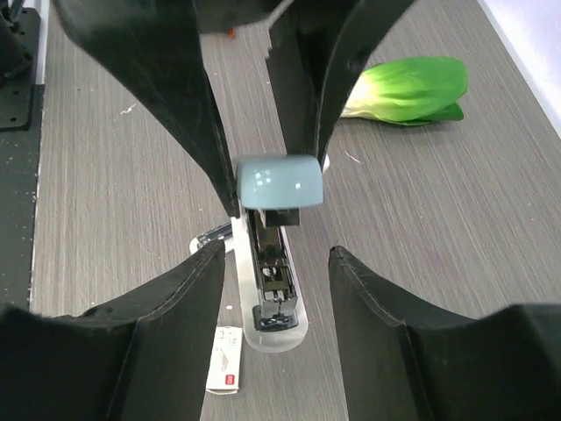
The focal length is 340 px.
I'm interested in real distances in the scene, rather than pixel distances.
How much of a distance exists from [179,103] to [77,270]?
32.6 centimetres

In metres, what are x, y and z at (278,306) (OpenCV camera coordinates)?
(-0.002, 0.041, 0.148)

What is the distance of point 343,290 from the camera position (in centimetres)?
11.1

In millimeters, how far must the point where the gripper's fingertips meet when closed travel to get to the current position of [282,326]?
33

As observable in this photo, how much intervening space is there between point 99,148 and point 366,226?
33.1cm

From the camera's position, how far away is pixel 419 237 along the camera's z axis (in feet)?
1.346

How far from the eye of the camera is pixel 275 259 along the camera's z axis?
0.152 meters

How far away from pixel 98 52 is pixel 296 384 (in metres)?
0.337

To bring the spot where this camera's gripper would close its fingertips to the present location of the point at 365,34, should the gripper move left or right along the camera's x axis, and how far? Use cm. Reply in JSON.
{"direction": "right", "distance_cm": 2.6}

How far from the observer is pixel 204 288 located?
0.110 m

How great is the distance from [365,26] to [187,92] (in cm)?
5.1

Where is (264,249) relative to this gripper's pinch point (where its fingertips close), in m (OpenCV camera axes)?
(-0.005, -0.001, 0.003)

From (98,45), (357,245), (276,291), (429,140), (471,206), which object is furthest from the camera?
(429,140)

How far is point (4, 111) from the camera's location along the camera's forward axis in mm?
402

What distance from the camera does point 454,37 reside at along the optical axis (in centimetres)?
56.1

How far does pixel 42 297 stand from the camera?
0.335m

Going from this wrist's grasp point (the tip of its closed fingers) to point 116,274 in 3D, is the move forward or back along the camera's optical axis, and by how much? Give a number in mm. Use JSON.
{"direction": "forward", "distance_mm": 203}

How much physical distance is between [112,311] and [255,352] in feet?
0.951

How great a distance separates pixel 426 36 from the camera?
0.554 m

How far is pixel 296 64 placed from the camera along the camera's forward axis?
0.392ft

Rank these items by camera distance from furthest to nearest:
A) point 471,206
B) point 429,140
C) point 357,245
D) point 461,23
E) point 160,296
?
point 461,23 > point 429,140 > point 471,206 > point 357,245 > point 160,296

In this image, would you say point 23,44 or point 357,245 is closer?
point 357,245

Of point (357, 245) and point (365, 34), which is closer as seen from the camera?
point (365, 34)

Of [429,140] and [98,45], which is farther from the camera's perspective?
[429,140]

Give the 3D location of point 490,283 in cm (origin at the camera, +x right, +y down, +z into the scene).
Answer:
(24.3, 8.6, 39.7)

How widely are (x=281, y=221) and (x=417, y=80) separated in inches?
14.50

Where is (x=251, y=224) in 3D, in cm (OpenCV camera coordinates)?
(-1.5, 0.7, 16.3)
